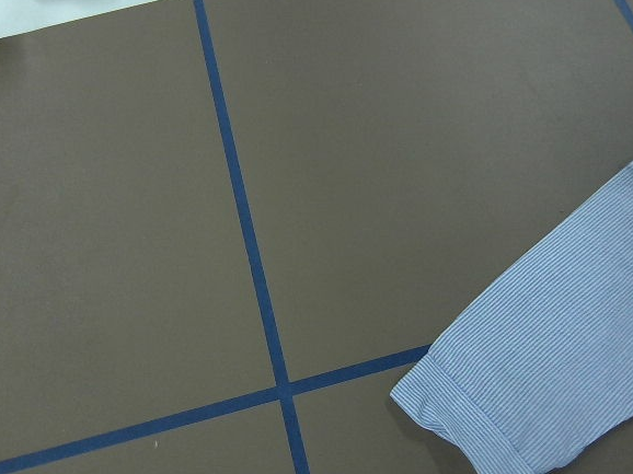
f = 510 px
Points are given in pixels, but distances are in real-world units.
| the spot at pixel (174, 417) distance from the spot at pixel (112, 175) | 0.217 m |
| the spot at pixel (632, 208) depth | 0.418 m |
| depth reading for the spot at pixel (354, 345) | 0.399 m |
| nearer of the spot at pixel (174, 417) and the spot at pixel (112, 175) | the spot at pixel (174, 417) |
| camera depth of the spot at pixel (630, 330) | 0.386 m |
| the spot at pixel (423, 212) depth | 0.430 m |
| the spot at pixel (446, 325)–the spot at pixel (630, 330) distance | 0.140 m |
